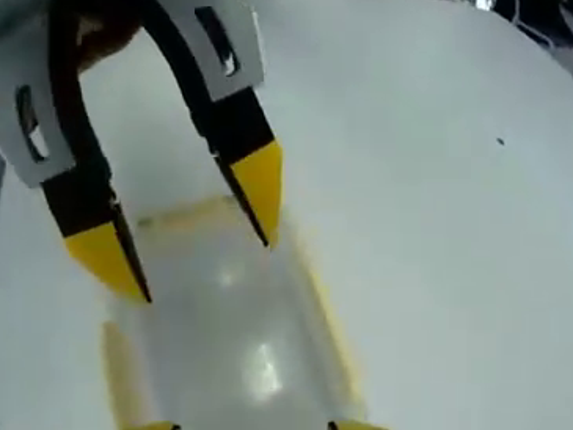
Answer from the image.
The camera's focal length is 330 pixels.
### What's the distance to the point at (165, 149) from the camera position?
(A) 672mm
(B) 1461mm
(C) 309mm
(C) 309mm

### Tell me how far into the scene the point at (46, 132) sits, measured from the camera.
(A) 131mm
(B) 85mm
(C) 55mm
(B) 85mm

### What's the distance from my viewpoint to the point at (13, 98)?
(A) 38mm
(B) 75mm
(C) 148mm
(B) 75mm

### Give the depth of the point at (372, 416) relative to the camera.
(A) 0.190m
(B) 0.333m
(A) 0.190m

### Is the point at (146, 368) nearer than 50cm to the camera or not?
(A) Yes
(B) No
(A) Yes

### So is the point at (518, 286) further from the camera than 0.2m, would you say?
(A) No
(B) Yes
(B) Yes

